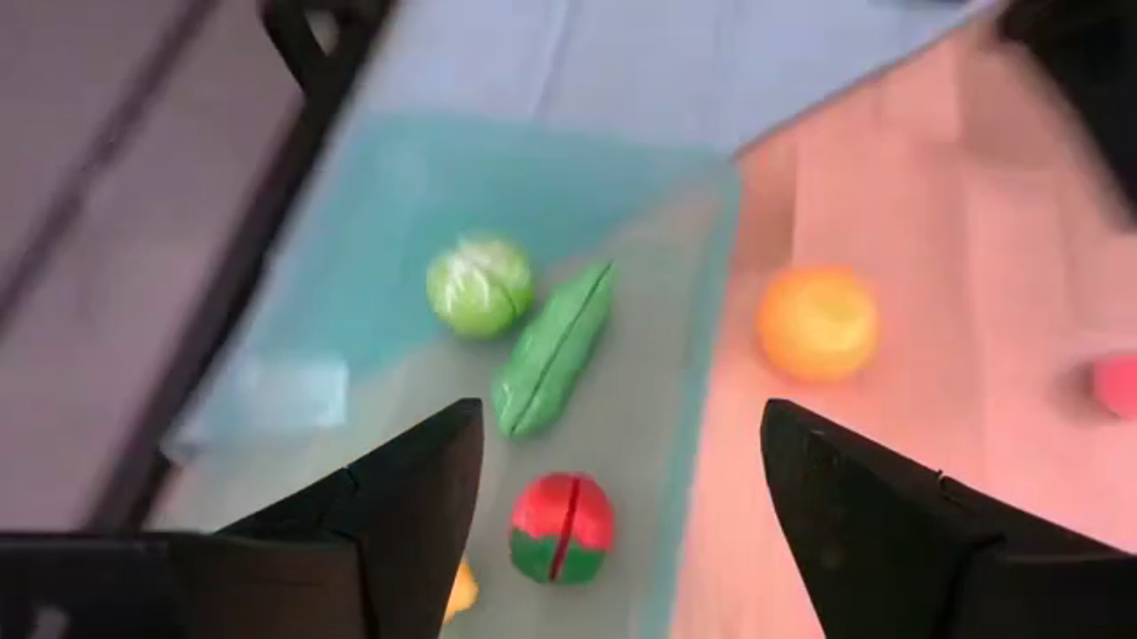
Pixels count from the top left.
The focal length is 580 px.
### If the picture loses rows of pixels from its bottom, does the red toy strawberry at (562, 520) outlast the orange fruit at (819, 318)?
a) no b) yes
a

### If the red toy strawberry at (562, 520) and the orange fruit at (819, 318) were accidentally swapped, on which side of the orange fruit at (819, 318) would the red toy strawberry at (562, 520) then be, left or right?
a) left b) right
b

